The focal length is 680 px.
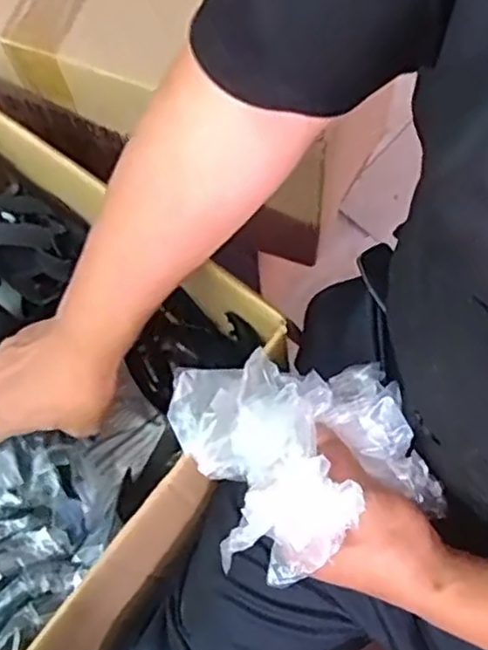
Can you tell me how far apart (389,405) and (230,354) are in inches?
9.18

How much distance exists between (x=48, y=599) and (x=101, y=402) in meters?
0.180

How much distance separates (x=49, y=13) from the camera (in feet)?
2.083

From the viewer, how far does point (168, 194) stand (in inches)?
17.36

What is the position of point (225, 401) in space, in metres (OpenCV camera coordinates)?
(-0.012, 0.054, 0.460)

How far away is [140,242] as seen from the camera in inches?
17.96

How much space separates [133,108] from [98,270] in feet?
0.670

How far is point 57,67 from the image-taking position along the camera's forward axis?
0.629 metres

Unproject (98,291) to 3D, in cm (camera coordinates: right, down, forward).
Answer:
(-9.6, -1.8, 47.8)

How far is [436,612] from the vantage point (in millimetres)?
390

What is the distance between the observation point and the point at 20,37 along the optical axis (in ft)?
2.040

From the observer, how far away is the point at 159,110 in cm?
43.7

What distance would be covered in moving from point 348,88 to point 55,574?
0.431 meters

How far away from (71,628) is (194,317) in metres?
0.297

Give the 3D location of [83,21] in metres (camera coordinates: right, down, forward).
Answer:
(-0.126, -0.236, 0.629)

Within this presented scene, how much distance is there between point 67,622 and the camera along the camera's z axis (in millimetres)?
463

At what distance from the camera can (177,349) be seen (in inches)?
25.33
